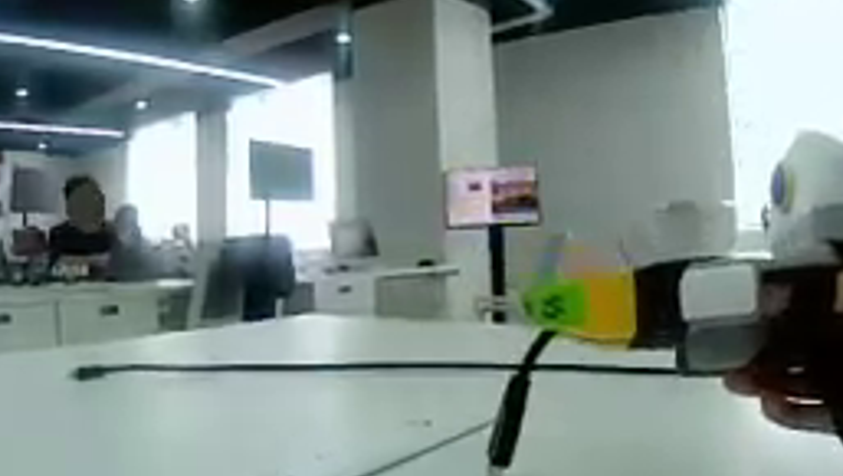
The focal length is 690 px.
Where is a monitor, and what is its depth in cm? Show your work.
Position in the image: (487, 195)
Edges: (447, 198), (539, 198)
Size in the image = 539 − 447 = 92 px
True size ≈ 57.4 cm
Distance = focal length × true size / size in the image = 690 × 57.4 / 92 = 430.5 cm
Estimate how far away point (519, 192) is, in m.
4.104
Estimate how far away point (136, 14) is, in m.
4.972
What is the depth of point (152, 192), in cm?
655.0
